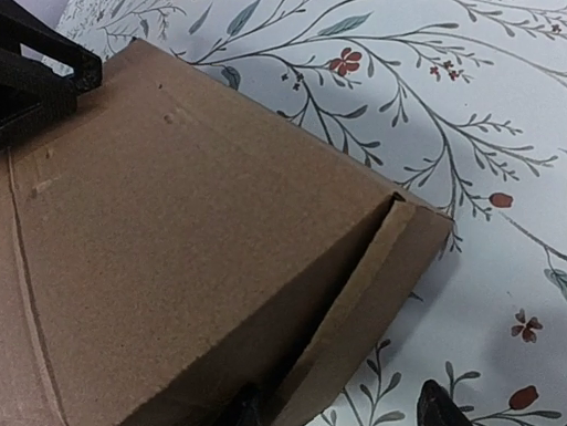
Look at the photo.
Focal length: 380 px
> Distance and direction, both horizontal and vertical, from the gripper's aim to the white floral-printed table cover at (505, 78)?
Move 2.6 in right and 3.0 in up.
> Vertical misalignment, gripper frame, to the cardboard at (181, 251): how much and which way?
1.7 in up.
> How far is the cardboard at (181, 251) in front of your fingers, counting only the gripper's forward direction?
Still 0.3 in.
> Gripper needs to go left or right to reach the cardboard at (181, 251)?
Left, judging by the image.
